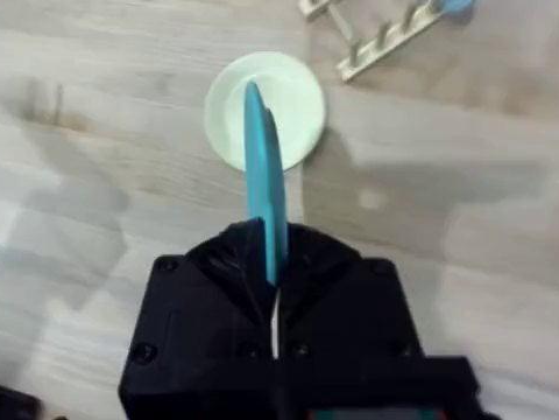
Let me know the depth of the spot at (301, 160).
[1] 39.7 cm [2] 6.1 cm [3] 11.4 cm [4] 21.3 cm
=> 1
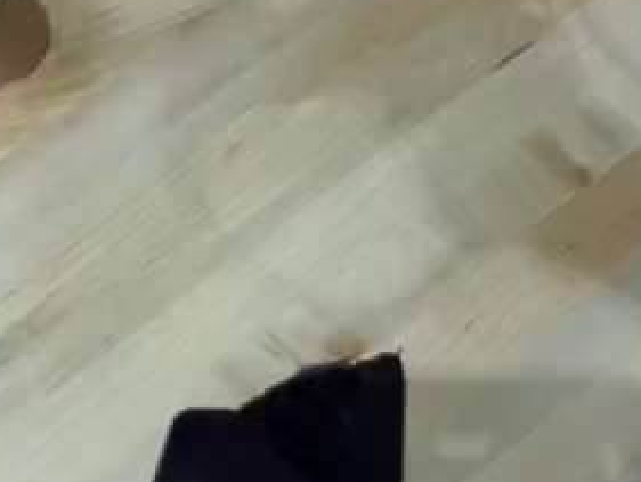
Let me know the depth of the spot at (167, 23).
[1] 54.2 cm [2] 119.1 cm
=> 1
